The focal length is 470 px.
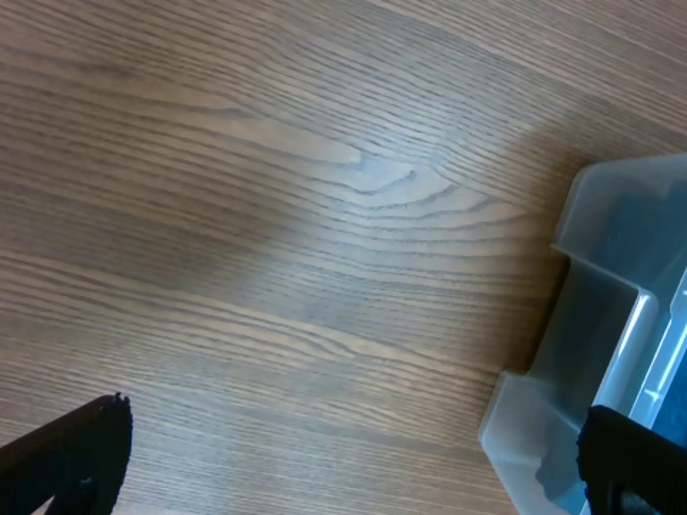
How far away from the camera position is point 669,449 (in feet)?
0.231

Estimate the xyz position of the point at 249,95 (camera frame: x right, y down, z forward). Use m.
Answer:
(-0.057, -0.100, 0.286)

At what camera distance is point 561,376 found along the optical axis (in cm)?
32.4

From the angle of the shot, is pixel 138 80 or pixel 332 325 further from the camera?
pixel 332 325

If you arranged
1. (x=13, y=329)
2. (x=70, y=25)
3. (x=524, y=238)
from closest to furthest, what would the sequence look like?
(x=70, y=25), (x=13, y=329), (x=524, y=238)

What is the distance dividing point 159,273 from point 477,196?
21.9 centimetres

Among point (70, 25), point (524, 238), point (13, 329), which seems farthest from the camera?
point (524, 238)

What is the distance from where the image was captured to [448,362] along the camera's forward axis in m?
0.347

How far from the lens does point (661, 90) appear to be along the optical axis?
0.330m

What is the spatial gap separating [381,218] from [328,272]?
51 millimetres

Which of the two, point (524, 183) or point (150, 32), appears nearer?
point (150, 32)

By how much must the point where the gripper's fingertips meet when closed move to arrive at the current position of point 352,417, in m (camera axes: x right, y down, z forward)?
(0.006, 0.084, 0.248)

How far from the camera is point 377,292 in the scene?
0.326 metres

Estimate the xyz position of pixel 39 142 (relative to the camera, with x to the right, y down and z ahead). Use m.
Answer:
(-0.177, -0.067, 0.273)

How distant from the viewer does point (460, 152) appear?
0.315 m

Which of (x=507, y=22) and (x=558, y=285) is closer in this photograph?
(x=507, y=22)

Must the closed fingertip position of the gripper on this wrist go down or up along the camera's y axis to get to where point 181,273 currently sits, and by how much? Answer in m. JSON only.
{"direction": "up", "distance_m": 0.023}

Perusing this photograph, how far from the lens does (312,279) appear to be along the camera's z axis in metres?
0.317

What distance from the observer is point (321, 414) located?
0.339 m

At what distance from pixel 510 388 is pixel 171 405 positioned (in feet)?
0.821

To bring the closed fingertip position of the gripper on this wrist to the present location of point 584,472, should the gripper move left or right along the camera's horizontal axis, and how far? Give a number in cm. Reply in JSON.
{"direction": "right", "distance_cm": 4.8}

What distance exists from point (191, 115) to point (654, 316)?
0.928 feet

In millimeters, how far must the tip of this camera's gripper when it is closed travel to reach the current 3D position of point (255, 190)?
225

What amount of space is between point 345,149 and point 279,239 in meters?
0.073

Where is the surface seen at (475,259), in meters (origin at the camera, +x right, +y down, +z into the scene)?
(0.095, 0.002, 0.333)

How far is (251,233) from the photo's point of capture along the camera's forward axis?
0.304 m

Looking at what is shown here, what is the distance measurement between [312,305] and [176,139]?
137 millimetres
